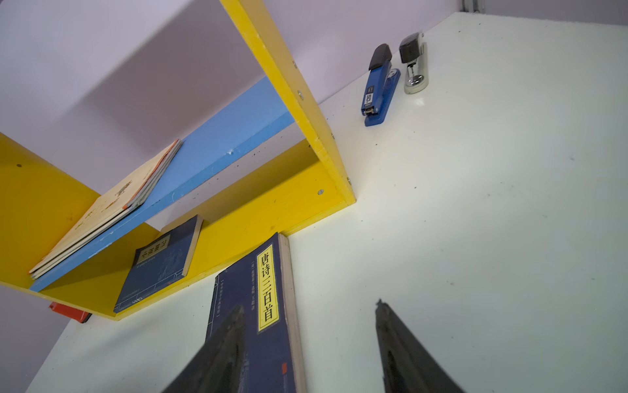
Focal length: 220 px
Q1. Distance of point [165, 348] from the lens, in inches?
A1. 12.4

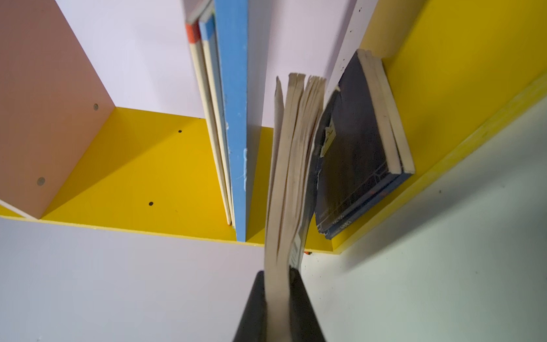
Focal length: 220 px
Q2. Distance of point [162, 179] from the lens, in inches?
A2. 13.0

